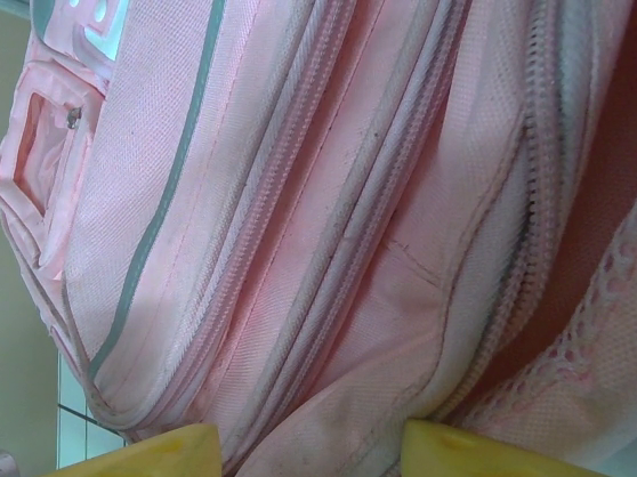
- EE-frame vertical error the zipper located at 317,54: up 2.9 in
- the bag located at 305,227 target offset from the gripper tips: left 0.0 in, up 1.2 in, forward 1.8 in
- gripper advance to level with the zipper located at 317,54: 2.2 in
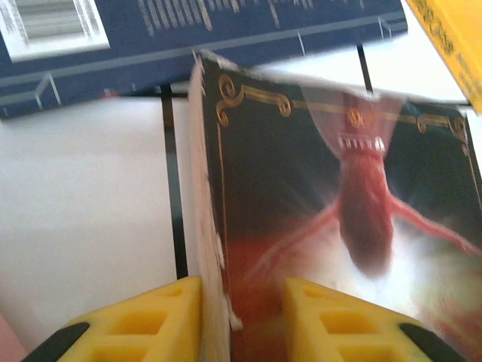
- EE-frame vertical error the yellow book located at 449,22: up 3.1 in
- the dark blue book located at 71,52 target offset from the gripper tips: left 2.2 in, up 2.7 in, forward 1.4 in
- gripper advance to level with the yellow book located at 449,22: 4.5 in
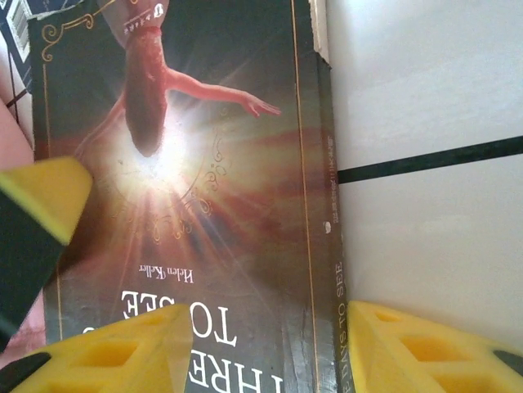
- EE-frame vertical error the dark book located at 191,104: up 2.0 in
- gripper advance to level with the dark book located at 191,104: 2.0 in
